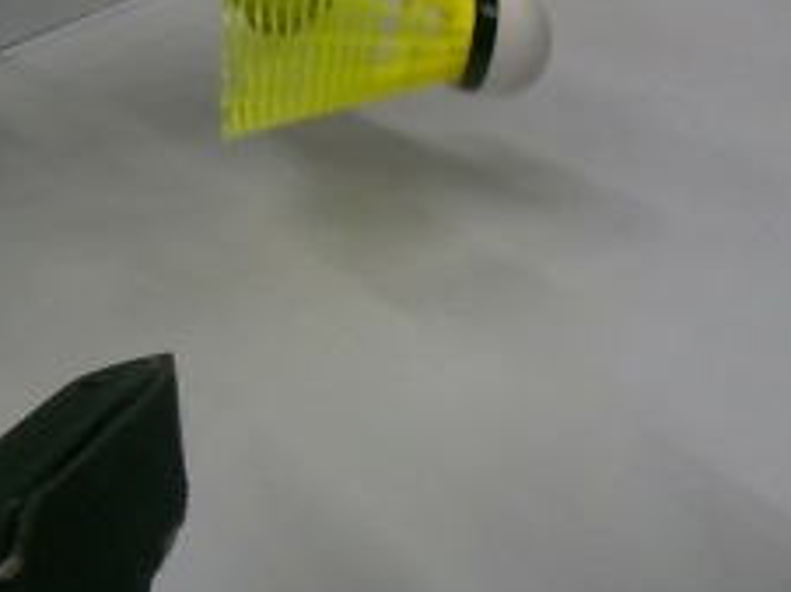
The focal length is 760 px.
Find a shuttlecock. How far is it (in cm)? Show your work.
Location: (365, 22)
Opposite edges: (225, 35), (547, 35)
Span in pixels = 547 - 225 = 322 px
Actual span ~ 7.8 cm
Distance = focal length * actual span / span in pixels = 760 * 7.8 / 322 = 18.4 cm
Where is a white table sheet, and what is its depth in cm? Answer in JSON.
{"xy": [477, 390], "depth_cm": 18.9}
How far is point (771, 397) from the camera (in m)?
0.18
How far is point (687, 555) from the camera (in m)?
0.15
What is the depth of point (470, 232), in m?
0.23
